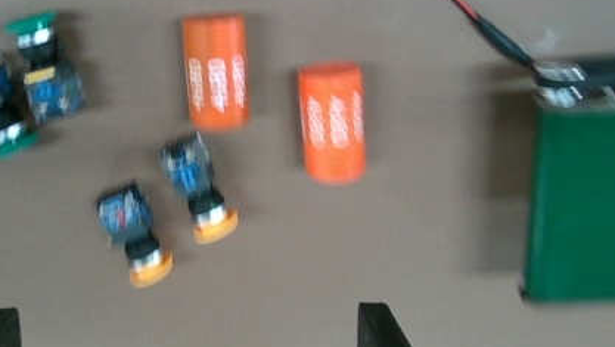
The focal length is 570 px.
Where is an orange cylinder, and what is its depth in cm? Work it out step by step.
Location: (213, 37)
Edges: (212, 15), (220, 129)
Apparent span = √((220 - 212)² + (129 - 15)²) = 114 px
Physical span ≈ 8.4 cm
Depth = focal length · physical span / apparent span = 570 · 8.4 / 114 = 42.0 cm
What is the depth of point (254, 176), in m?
0.477
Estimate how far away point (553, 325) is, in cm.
50.3
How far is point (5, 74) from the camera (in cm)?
44.6
